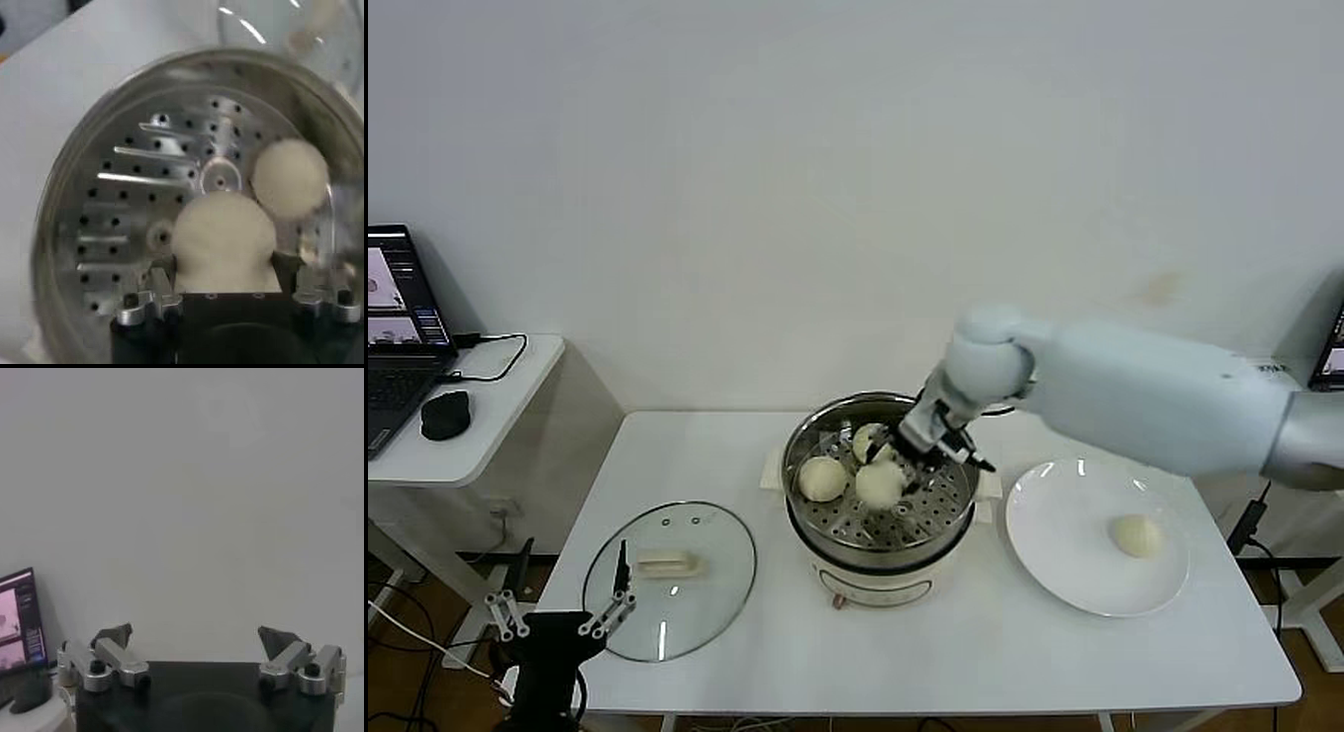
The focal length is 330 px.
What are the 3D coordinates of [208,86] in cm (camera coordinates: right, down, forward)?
(2.5, -8.9, 30.5)

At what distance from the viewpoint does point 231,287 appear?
0.227 meters

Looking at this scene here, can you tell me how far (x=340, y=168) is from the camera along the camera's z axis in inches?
12.17

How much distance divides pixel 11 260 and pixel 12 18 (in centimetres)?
82.9

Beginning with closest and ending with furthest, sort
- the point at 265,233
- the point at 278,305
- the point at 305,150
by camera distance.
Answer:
the point at 278,305 → the point at 265,233 → the point at 305,150

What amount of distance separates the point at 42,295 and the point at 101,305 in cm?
7.6

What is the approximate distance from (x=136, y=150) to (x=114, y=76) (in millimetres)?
186

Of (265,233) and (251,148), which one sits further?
(251,148)

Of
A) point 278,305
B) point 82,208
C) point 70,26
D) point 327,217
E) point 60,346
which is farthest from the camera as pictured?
point 70,26

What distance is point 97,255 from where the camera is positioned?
0.889 ft

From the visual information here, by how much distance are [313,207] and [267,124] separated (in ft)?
0.306

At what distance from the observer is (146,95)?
0.930 ft

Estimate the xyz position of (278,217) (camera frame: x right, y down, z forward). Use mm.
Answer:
(97, 36, 318)

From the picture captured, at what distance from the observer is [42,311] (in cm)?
20.6

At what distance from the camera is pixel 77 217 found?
267mm

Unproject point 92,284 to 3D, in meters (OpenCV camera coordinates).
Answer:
(-0.072, 0.083, 0.269)

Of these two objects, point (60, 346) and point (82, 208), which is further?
point (82, 208)

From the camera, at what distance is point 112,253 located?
0.901 feet

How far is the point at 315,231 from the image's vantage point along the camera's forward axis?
327 mm

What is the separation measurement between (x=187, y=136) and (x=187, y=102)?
0.104 ft

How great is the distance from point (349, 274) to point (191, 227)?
0.612ft

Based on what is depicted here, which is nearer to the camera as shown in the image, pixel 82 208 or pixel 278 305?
pixel 278 305

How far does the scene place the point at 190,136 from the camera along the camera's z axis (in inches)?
11.84
